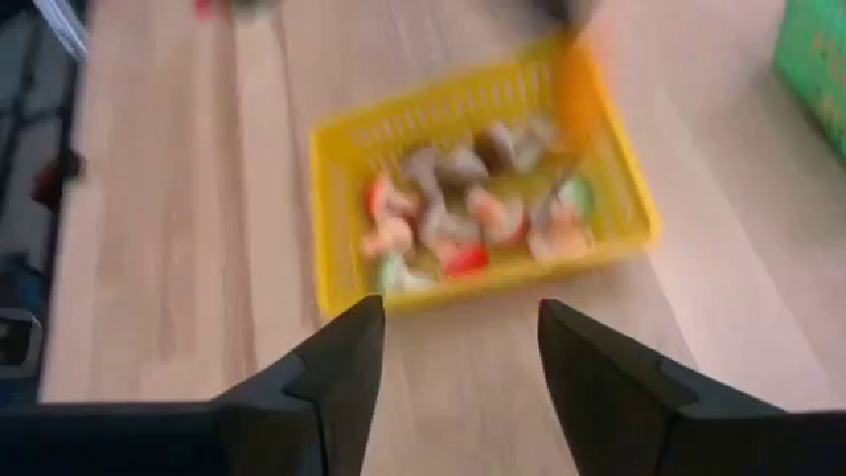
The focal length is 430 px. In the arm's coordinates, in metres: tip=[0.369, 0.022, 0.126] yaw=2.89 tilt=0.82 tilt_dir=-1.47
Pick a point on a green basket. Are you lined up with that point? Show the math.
Green basket: pixel (812, 35)
Where the gripper would land if it went straight down: (530, 369)
Offset right in the picture ~ 0.141 m
Offset up in the picture ~ 0.135 m
Picture right, in the arm's axes = (cos(yaw), sin(yaw)) = (cos(2.89), sin(2.89)) = (-0.969, 0.249)
Picture up, in the arm's axes = (-sin(yaw), cos(yaw)) = (-0.249, -0.969)
Move = offset right * picture right + offset up * picture up = 0.141 * (-0.969, 0.249) + 0.135 * (-0.249, -0.969) = (-0.170, -0.096) m
New position = tip + move = (0.369, 0.022) + (-0.170, -0.096) = (0.199, -0.074) m
Distance to move = sqrt((-0.170)**2 + (-0.096)**2) = 0.195 m
Lined up (within 0.02 m)? 0.195 >= 0.02, so no
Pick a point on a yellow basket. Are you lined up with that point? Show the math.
Yellow basket: pixel (360, 144)
Where the gripper would land if it went straight down: (530, 369)
Offset right in the picture ~ -0.082 m
Offset up in the picture ~ 0.125 m
Picture right, in the arm's axes = (cos(yaw), sin(yaw)) = (cos(2.89), sin(2.89)) = (-0.969, 0.249)
Picture up, in the arm's axes = (-sin(yaw), cos(yaw)) = (-0.249, -0.969)
Move = offset right * picture right + offset up * picture up = -0.082 * (-0.969, 0.249) + 0.125 * (-0.249, -0.969) = (0.048, -0.142) m
New position = tip + move = (0.369, 0.022) + (0.048, -0.142) = (0.417, -0.120) m
Distance to move = sqrt(0.048**2 + (-0.142)**2) = 0.150 m
Lined up (within 0.02 m)? 0.150 >= 0.02, so no
